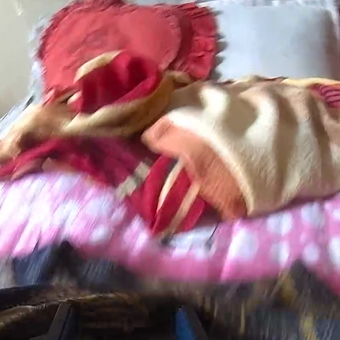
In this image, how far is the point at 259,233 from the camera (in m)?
0.17

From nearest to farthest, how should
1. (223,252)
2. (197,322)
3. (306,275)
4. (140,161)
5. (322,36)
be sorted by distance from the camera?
(197,322), (306,275), (223,252), (140,161), (322,36)

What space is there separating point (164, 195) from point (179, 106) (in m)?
0.08

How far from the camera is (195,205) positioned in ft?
0.61

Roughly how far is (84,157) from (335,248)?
0.19m

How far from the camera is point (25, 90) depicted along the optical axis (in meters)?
1.19

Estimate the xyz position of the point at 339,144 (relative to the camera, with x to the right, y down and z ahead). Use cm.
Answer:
(13.3, -2.7, 20.3)

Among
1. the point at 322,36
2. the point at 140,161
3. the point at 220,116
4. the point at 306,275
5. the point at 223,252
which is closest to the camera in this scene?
the point at 306,275

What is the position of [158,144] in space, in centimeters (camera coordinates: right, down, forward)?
(-0.8, -1.9, 21.5)

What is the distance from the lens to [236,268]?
5.94 inches

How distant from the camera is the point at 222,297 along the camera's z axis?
12.2 cm

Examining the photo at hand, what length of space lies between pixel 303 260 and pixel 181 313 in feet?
0.27

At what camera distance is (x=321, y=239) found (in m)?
0.15

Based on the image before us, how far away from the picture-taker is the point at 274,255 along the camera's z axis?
0.15 meters

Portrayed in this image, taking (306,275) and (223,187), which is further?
(223,187)

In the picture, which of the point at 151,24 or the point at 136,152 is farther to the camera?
the point at 151,24

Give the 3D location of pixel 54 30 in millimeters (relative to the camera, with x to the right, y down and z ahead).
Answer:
(-275, -383, 665)

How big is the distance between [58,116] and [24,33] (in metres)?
1.06

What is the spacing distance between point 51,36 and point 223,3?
1.418 feet

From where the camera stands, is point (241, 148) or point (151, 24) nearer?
point (241, 148)

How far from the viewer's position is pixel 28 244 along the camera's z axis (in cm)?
18.8

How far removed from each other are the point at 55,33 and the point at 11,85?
2.221 feet

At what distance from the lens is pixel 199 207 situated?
0.18 m
